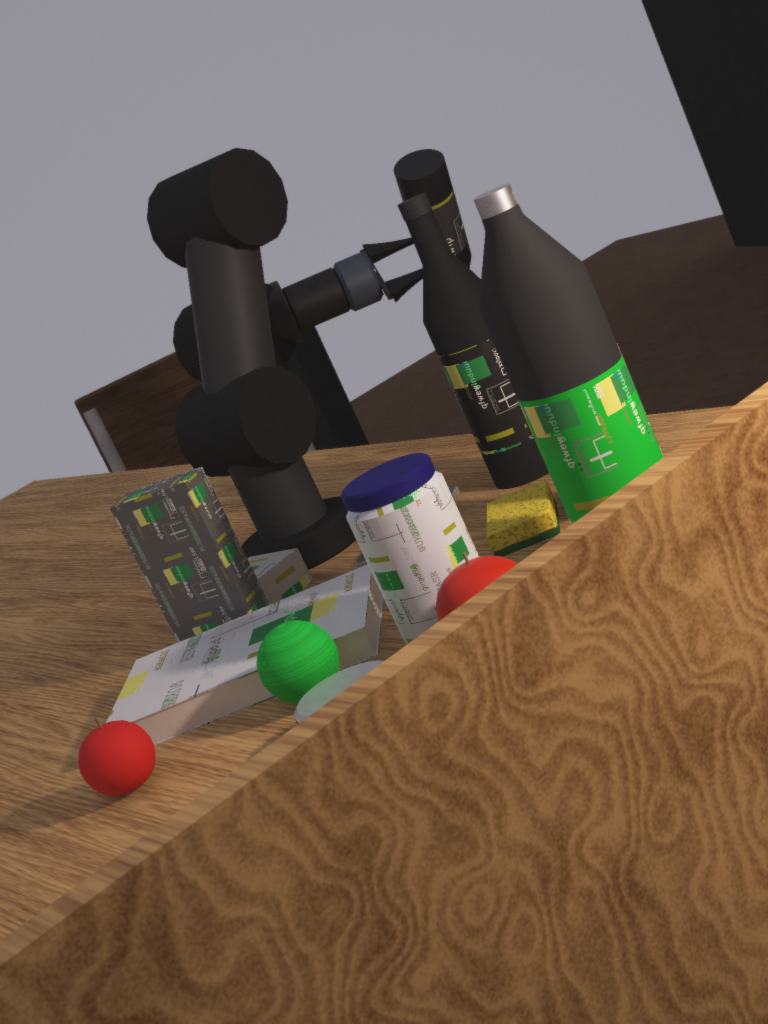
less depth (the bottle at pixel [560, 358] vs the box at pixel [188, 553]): the bottle
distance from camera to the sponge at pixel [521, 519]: 4.7 ft
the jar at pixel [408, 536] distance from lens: 4.1 ft
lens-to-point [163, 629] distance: 5.5 ft
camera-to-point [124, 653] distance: 5.4 ft
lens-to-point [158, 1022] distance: 2.1 ft
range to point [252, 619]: 4.8 ft
